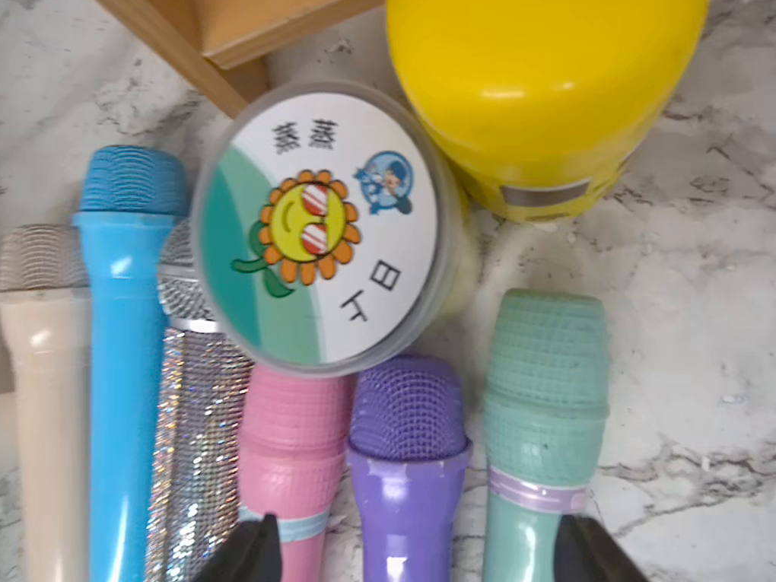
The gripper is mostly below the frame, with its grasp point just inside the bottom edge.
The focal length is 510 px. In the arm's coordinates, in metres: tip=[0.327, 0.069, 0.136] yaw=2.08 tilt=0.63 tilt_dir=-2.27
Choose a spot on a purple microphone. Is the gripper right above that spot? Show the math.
Purple microphone: at (406, 438)
Going straight down, the gripper lands at: (471, 438)
Gap right in the picture ≈ -0.021 m
Gap up in the picture ≈ 0.003 m
Picture right, in the arm's axes = (cos(yaw), sin(yaw)) = (cos(2.08), sin(2.08)) = (-0.487, 0.873)
Picture up, in the arm's axes = (-sin(yaw), cos(yaw)) = (-0.873, -0.487)
Move = gap right × picture right + gap up × picture up = -0.021 × (-0.487, 0.873) + 0.003 × (-0.873, -0.487) = (0.008, -0.020) m
New position = tip + move = (0.327, 0.069) + (0.008, -0.020) = (0.335, 0.049) m
Distance to move = √(0.008² + (-0.020)²) = 0.022 m
Lined up (within 0.02 m)? 0.022 ≥ 0.02, so no
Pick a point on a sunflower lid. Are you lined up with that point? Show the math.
Sunflower lid: at (325, 216)
Going straight down, the gripper lands at: (471, 438)
Gap right in the picture ≈ -0.035 m
Gap up in the picture ≈ 0.070 m
Picture right, in the arm's axes = (cos(yaw), sin(yaw)) = (cos(2.08), sin(2.08)) = (-0.487, 0.873)
Picture up, in the arm's axes = (-sin(yaw), cos(yaw)) = (-0.873, -0.487)
Move = gap right × picture right + gap up × picture up = -0.035 × (-0.487, 0.873) + 0.070 × (-0.873, -0.487) = (-0.044, -0.065) m
New position = tip + move = (0.327, 0.069) + (-0.044, -0.065) = (0.283, 0.004) m
Distance to move = √((-0.044)² + (-0.065)²) = 0.078 m
Lined up (within 0.02 m)? 0.078 ≥ 0.02, so no
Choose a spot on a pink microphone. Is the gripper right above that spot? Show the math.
Pink microphone: at (294, 419)
Going straight down, the gripper lands at: (471, 438)
Gap right in the picture ≈ -0.066 m
Gap up in the picture ≈ 0.006 m
Picture right, in the arm's axes = (cos(yaw), sin(yaw)) = (cos(2.08), sin(2.08)) = (-0.487, 0.873)
Picture up, in the arm's axes = (-sin(yaw), cos(yaw)) = (-0.873, -0.487)
Move = gap right × picture right + gap up × picture up = -0.066 × (-0.487, 0.873) + 0.006 × (-0.873, -0.487) = (0.027, -0.061) m
New position = tip + move = (0.327, 0.069) + (0.027, -0.061) = (0.354, 0.008) m
Distance to move = √(0.027² + (-0.061)²) = 0.067 m
Lined up (within 0.02 m)? 0.067 ≥ 0.02, so no
